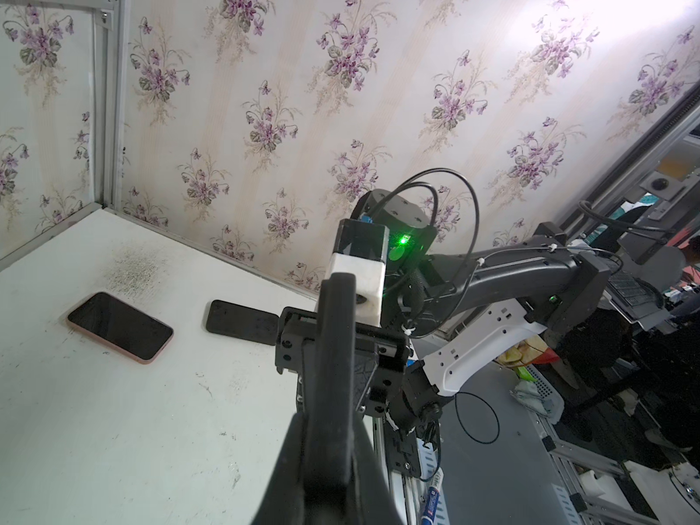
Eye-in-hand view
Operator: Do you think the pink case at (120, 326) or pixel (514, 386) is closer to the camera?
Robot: The pink case at (120, 326).
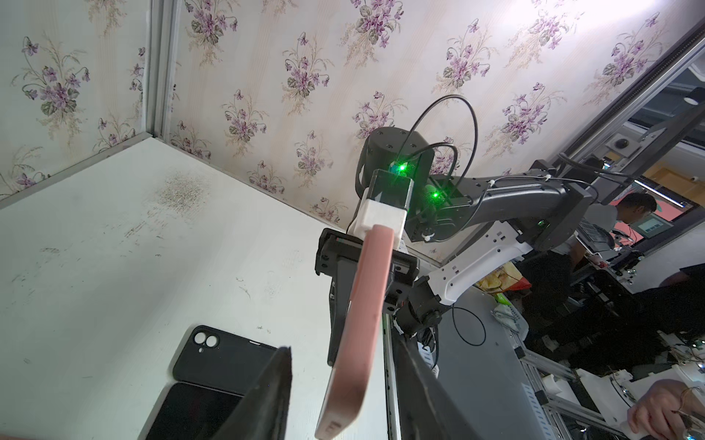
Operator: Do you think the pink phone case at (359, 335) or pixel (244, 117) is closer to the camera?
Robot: The pink phone case at (359, 335).
